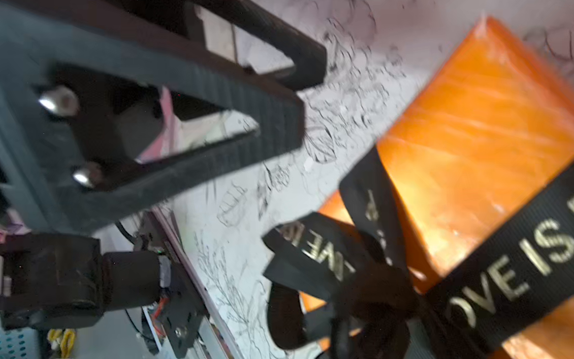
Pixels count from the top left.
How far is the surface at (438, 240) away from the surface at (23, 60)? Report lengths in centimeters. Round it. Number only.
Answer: 12
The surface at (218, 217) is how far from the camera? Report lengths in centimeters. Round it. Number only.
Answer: 39
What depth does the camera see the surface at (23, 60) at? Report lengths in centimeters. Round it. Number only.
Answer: 10
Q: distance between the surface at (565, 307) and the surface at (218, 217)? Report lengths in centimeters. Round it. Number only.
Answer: 35
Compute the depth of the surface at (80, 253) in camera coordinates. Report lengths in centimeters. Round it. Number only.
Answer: 39
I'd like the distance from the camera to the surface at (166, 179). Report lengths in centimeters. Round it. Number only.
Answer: 12
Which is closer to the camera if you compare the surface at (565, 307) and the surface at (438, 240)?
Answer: surface at (565, 307)
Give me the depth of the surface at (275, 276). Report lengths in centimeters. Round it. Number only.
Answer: 15
